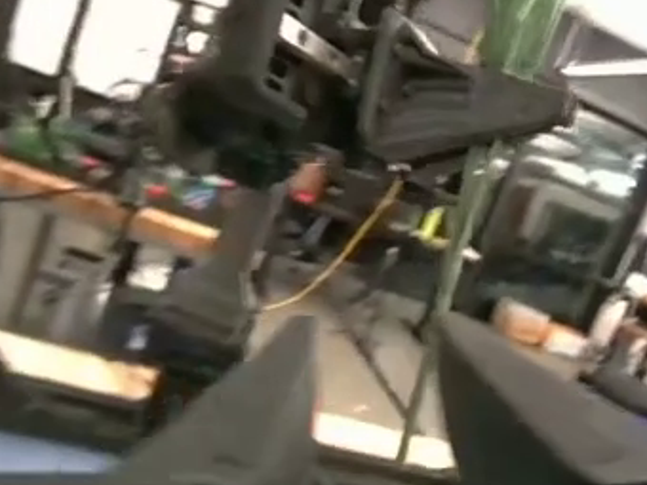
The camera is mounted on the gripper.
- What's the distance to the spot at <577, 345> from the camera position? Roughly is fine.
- Close to 535 centimetres.
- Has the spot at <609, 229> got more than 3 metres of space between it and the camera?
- Yes.
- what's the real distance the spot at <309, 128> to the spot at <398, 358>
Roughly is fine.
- It comes to 379 centimetres.
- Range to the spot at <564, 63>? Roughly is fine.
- Looks like 469 centimetres.
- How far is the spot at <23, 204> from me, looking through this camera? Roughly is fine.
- Roughly 147 centimetres from the viewpoint.
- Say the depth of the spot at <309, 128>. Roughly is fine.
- The camera is 27 centimetres from the spot at <309, 128>.
